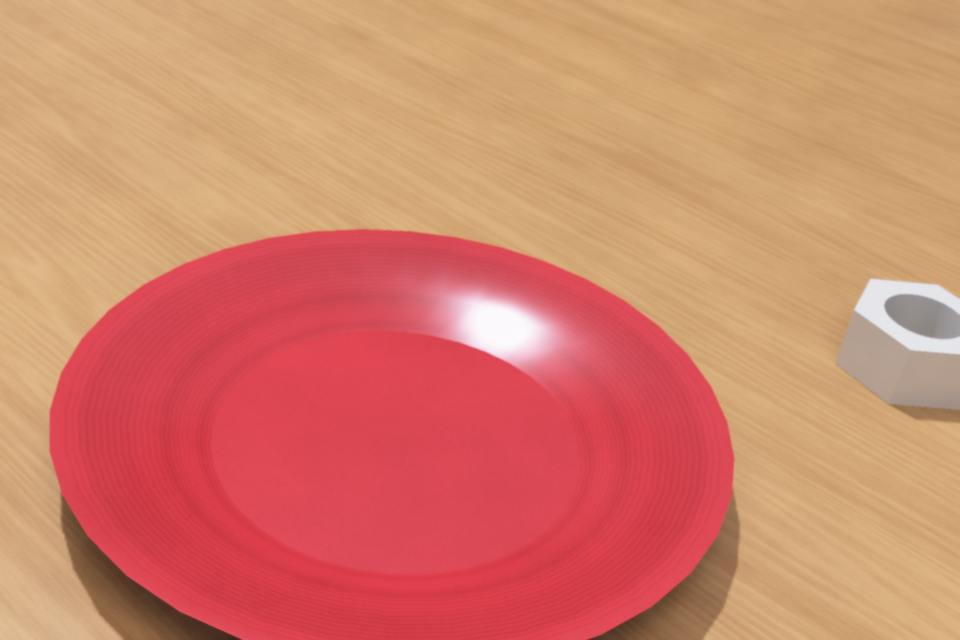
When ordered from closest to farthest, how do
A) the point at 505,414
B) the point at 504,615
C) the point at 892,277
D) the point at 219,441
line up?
the point at 504,615 → the point at 219,441 → the point at 505,414 → the point at 892,277

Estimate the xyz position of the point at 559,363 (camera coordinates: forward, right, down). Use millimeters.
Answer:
(329, 23, 12)

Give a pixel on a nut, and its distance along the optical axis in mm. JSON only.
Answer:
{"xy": [902, 352], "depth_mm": 336}

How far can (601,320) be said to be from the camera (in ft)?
1.11

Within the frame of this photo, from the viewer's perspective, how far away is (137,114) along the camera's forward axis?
1.464ft

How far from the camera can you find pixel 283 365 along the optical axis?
0.32 meters

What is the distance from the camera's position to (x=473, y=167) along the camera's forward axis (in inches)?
17.41

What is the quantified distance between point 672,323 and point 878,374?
0.06 metres

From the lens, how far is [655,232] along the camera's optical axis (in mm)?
416

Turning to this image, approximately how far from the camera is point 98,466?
0.26 metres

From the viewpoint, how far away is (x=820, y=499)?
305mm

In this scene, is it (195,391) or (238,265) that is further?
(238,265)

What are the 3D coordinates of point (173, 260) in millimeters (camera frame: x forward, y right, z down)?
(364, -97, -19)

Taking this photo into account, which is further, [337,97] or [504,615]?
[337,97]

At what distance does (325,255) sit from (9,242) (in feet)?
0.33

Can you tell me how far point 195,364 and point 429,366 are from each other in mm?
65

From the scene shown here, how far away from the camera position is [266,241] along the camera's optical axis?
1.139 ft

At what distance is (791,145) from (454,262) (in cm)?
20.8
